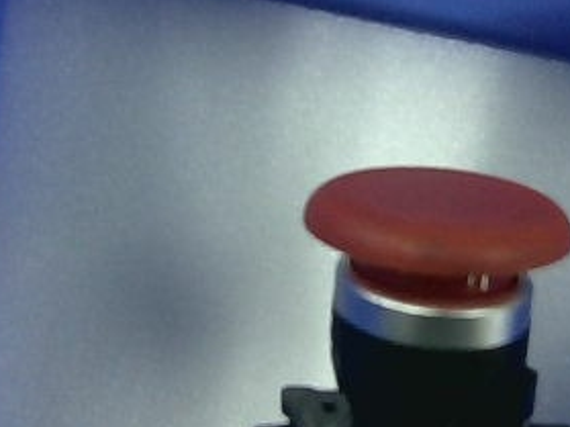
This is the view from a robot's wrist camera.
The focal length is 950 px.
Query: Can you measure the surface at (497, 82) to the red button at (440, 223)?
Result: 7.0 cm
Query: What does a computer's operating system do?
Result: It manages the computer's hardware and lets other programs run on it.
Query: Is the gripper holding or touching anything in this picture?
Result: No gripper fingers can be seen, and nothing appears to be held or touched.
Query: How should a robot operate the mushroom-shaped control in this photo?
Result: Press straight down on its top.
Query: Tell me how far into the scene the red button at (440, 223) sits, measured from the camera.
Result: 13.2 cm
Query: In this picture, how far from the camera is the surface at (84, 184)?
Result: 19.3 cm
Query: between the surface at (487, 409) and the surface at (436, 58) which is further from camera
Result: the surface at (436, 58)
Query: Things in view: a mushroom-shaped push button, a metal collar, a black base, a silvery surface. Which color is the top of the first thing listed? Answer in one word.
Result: Red
